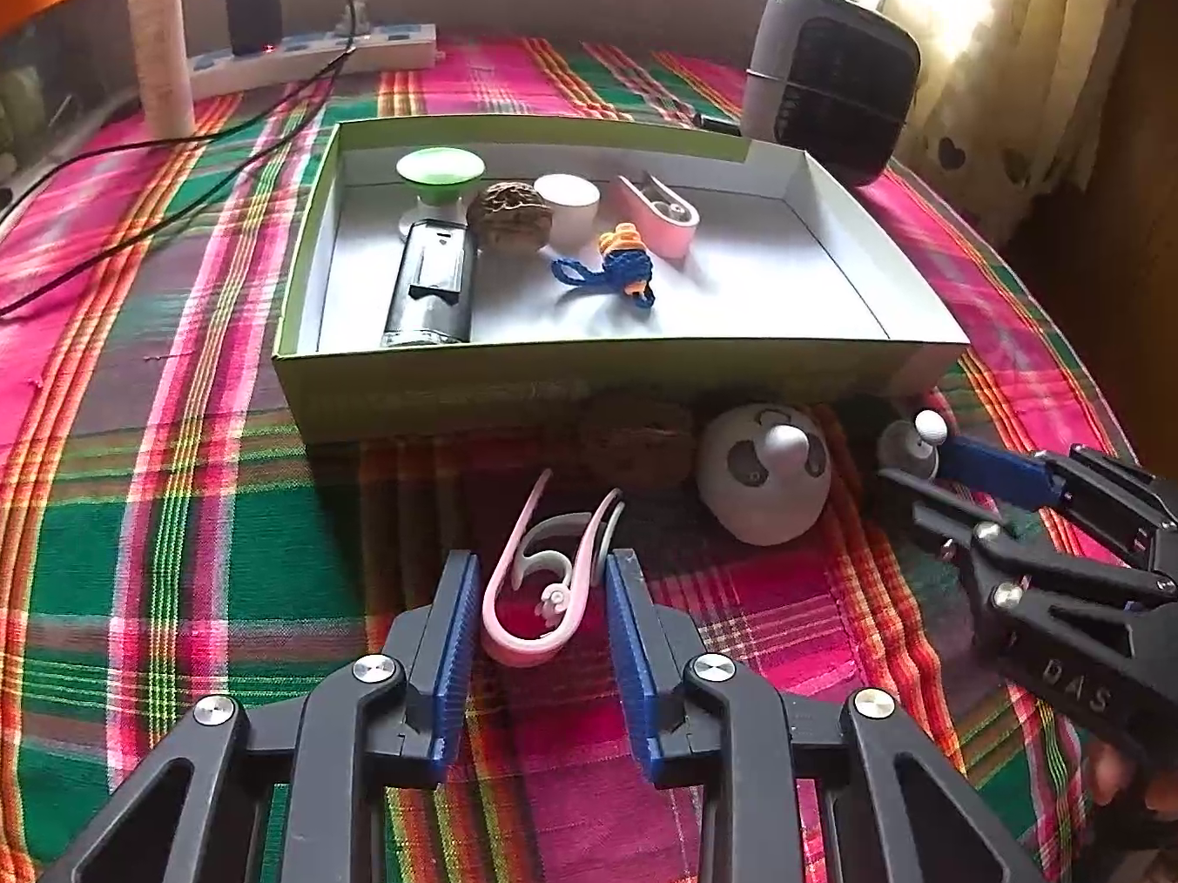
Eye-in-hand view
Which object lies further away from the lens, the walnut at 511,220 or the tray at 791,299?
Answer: tray
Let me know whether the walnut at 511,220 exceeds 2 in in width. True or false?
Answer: False
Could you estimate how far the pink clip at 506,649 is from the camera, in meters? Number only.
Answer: 0.108
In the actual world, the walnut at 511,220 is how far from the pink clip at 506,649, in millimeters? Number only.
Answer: 141
